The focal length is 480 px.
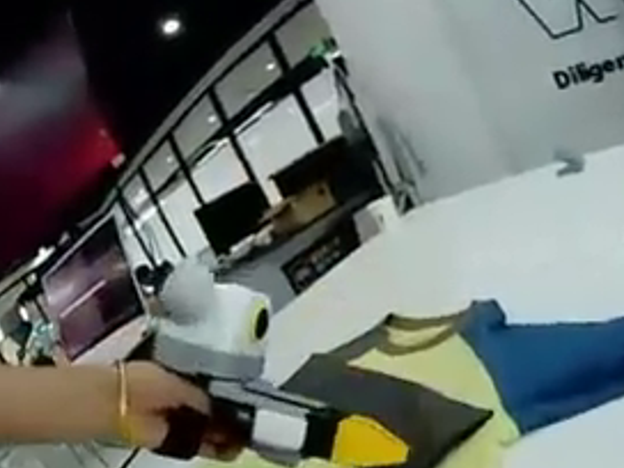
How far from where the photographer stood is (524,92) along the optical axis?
257.1 cm

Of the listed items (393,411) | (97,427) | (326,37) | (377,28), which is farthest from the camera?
(326,37)

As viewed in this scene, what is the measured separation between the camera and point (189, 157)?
17.654 feet

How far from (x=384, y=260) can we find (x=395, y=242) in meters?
0.118

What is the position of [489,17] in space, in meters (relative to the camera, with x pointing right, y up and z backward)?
(0.937, 1.326, -2.537)

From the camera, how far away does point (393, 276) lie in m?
0.820

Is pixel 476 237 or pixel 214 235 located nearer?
pixel 476 237

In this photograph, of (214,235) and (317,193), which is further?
(214,235)

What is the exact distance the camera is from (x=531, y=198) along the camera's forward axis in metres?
0.860

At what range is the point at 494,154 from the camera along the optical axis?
2.621 m

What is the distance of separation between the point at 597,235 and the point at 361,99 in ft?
8.074

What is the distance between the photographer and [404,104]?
2.820 meters

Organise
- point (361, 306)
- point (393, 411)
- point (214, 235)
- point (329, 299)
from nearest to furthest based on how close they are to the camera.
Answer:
1. point (393, 411)
2. point (361, 306)
3. point (329, 299)
4. point (214, 235)

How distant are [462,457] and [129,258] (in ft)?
2.723

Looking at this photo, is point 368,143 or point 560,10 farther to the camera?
point 368,143

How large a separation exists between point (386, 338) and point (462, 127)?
237.1 centimetres

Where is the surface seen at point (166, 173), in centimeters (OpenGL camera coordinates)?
(-179.6, 78.2, -573.3)

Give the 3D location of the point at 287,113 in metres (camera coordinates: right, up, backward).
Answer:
(-0.257, 1.093, -4.340)

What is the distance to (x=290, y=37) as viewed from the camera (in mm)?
4030

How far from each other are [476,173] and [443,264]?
2.173 metres

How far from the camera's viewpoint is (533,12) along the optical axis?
2.370 metres

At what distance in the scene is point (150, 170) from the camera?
19.369ft

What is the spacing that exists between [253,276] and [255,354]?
2375mm
